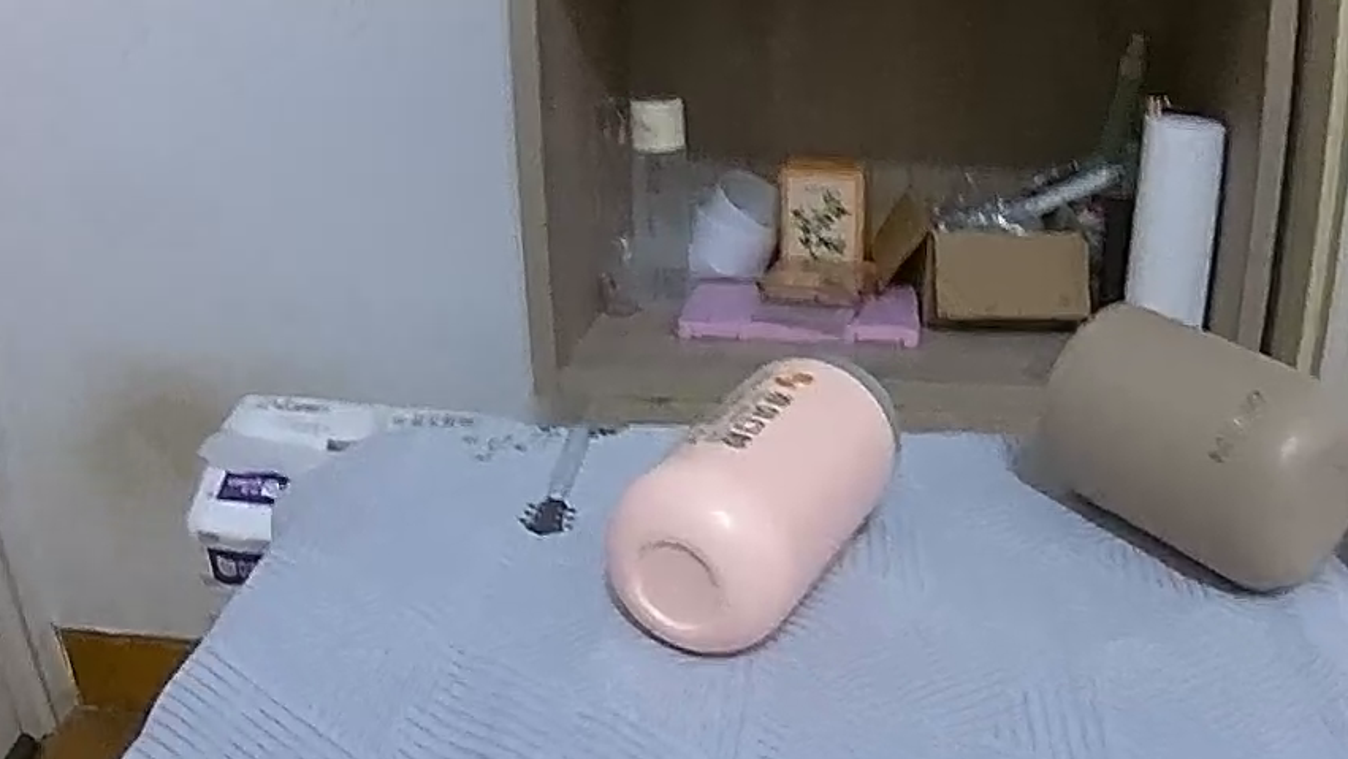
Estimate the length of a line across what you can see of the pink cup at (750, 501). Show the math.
Physical span ≈ 5.9 cm
Edges: (679, 440), (828, 568)
Span in pixels = √((828 - 679)² + (568 - 440)²) = 196 px
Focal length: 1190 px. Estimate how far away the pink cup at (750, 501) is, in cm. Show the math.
Depth = focal length · physical span / span in pixels = 1190 · 5.9 / 196 = 35.8 cm
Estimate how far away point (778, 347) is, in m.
0.823
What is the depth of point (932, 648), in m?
0.357
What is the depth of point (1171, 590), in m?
0.385
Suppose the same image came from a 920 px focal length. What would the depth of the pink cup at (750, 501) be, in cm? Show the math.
Depth = focal length · physical span / span in pixels = 920 · 5.9 / 196 = 27.7 cm
